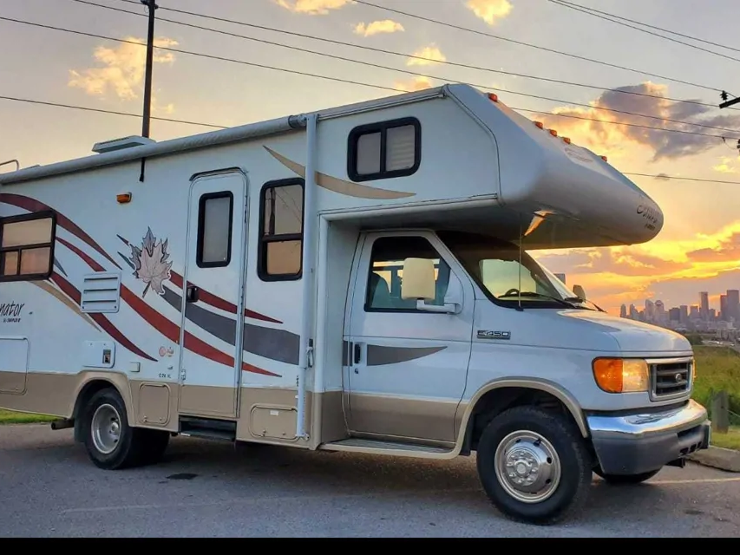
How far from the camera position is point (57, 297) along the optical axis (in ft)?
27.0

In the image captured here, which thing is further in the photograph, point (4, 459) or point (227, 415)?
point (4, 459)

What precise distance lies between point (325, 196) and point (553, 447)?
2.83 meters

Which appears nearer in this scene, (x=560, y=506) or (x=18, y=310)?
(x=560, y=506)

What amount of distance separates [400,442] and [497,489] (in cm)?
95

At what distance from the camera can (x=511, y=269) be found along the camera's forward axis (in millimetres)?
6268

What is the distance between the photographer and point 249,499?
6.36 meters

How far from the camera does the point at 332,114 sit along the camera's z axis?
642 centimetres

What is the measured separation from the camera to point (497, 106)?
579 cm

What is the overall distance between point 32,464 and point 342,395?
4125 mm

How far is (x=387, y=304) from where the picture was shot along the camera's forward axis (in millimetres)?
6291

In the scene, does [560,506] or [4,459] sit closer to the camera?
[560,506]

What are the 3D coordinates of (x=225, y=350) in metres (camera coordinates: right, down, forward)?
(-1.37, 0.69, 6.81)

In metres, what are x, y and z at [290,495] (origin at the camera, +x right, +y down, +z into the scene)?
(-0.72, 1.97, 6.48)

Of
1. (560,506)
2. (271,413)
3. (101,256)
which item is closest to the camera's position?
(560,506)

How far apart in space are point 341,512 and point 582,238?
344 centimetres

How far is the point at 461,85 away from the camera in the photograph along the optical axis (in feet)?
19.2

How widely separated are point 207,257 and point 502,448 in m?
3.43

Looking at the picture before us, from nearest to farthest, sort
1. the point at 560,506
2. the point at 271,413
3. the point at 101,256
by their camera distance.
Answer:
the point at 560,506 < the point at 271,413 < the point at 101,256

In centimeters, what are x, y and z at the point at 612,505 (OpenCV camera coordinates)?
(206, 193, 611)

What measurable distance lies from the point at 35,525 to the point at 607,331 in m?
4.58

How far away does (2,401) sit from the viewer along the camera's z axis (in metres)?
8.41

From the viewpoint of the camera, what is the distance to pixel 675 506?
6.14 m
